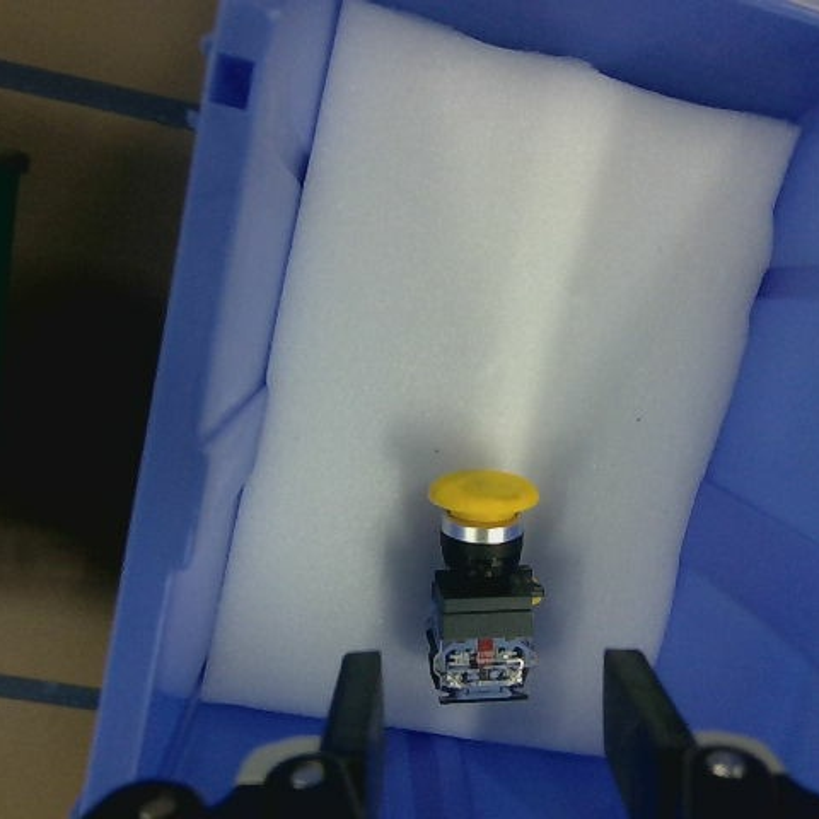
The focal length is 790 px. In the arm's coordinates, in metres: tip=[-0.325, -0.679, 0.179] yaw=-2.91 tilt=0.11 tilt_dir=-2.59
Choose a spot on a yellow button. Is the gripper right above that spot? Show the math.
Yellow button: pixel (488, 499)
Where the gripper would land: (428, 532)
Gap right in the image ≈ 0.019 m
Gap up in the image ≈ 0.018 m
Image right, in the arm's axes = (cos(yaw), sin(yaw)) = (cos(-2.91), sin(-2.91)) = (-0.973, -0.230)
Image up, in the arm's axes = (-sin(yaw), cos(yaw)) = (0.230, -0.973)
Move = gap right · image right + gap up · image up = 0.019 · (-0.973, -0.230) + 0.018 · (0.230, -0.973) = (-0.014, -0.022) m
New position = tip + move = (-0.325, -0.679) + (-0.014, -0.022) = (-0.339, -0.701) m
Distance to move = √((-0.014)² + (-0.022)²) = 0.026 m
Lined up (within 0.02 m)? 0.026 ≥ 0.02, so no
